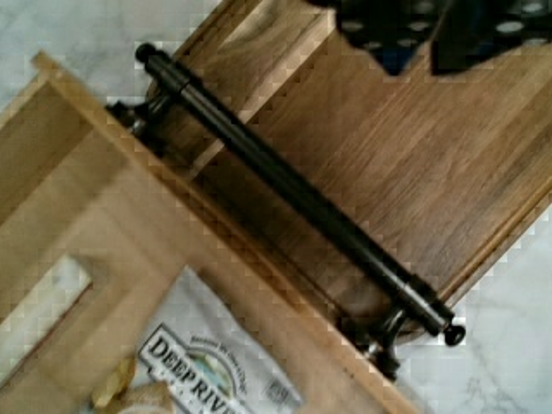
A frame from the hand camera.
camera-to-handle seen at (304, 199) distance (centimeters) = 36.2
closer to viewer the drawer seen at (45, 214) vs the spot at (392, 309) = spot at (392, 309)
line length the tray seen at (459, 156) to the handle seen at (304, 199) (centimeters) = 14.2
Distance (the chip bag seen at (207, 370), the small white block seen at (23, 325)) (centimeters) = 13.7
